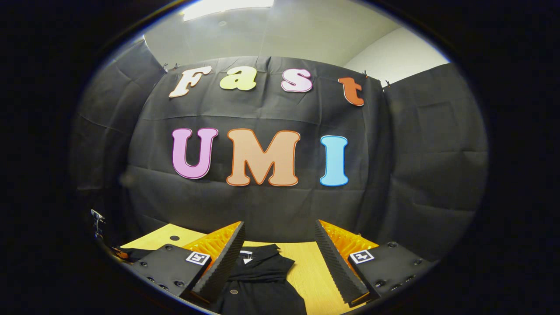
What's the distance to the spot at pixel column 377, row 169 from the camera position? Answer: 30.5in
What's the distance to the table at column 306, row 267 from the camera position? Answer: 17.5in
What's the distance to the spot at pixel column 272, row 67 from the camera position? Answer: 29.1in
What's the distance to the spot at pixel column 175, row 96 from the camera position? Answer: 26.1in
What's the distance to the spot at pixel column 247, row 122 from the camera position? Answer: 27.9in
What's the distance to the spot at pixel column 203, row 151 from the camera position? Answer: 26.3in
